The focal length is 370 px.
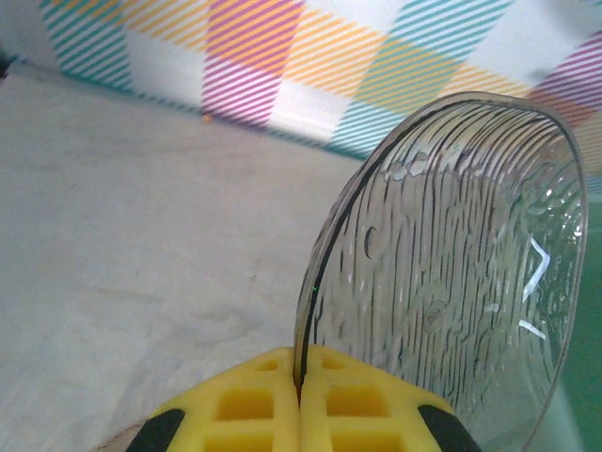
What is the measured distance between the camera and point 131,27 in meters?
0.39

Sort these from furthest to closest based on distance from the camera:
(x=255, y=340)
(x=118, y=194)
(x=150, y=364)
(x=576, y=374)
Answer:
1. (x=576, y=374)
2. (x=118, y=194)
3. (x=255, y=340)
4. (x=150, y=364)

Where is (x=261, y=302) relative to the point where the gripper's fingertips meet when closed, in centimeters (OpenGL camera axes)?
(-3.7, -4.3, -29.2)

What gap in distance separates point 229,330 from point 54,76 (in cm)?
37.4

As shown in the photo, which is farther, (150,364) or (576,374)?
(576,374)

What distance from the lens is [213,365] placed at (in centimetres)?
34.7

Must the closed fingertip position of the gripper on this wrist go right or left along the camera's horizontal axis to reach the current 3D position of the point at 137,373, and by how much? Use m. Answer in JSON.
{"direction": "left", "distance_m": 0.142}

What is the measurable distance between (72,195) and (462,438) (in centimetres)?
41.8

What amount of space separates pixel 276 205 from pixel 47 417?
291mm

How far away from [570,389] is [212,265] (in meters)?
0.43

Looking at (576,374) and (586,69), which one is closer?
(586,69)

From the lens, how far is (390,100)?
1.420ft

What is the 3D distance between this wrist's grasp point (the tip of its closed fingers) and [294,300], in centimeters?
30.6

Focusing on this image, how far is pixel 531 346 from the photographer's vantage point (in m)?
0.17

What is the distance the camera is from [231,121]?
492 millimetres

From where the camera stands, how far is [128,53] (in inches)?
16.47

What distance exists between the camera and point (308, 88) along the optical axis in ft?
1.42

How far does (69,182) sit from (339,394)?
1.335 feet

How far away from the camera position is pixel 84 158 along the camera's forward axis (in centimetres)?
40.0

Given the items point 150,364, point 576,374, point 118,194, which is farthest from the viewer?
point 576,374

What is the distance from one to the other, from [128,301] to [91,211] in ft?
0.34

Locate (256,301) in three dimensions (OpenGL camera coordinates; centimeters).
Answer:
(-4.1, -7.7, -38.4)

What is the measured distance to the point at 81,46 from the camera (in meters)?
0.42

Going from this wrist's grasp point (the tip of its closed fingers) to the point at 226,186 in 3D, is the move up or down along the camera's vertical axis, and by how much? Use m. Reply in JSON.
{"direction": "up", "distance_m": 0.082}

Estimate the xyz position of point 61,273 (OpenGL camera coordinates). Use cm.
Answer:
(-22.1, -4.4, -34.5)

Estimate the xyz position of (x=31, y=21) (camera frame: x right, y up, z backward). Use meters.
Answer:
(-0.287, 0.223, -0.397)

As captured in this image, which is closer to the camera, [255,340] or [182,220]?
[255,340]
